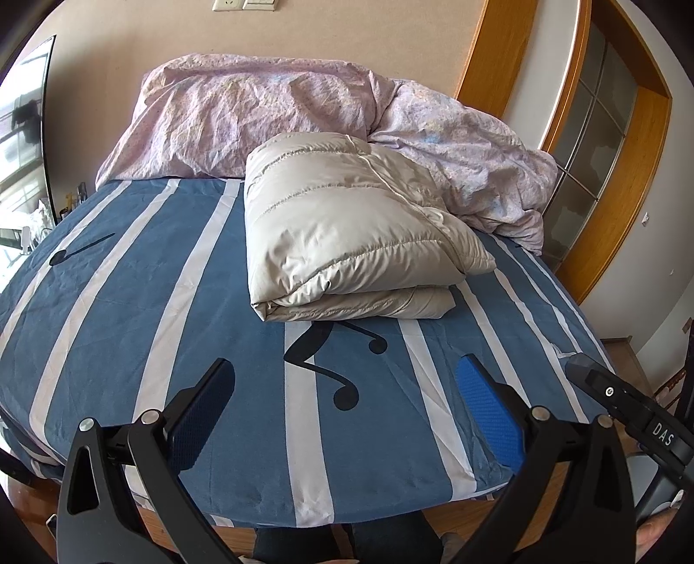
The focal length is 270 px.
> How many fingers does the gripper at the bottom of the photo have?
Two fingers
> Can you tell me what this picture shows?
A gripper is held in front of a bed with a striped sheet, on which lie a folded puffy item and a crumpled patterned cover.
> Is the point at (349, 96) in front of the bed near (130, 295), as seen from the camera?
No.
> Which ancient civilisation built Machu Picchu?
Machu Picchu was built by the Inca.
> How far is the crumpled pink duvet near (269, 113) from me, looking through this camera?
42.3 cm.
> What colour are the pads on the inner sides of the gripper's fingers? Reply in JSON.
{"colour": "blue"}
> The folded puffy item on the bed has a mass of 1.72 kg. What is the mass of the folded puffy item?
The folded puffy item has a mass of 1.72 kg.
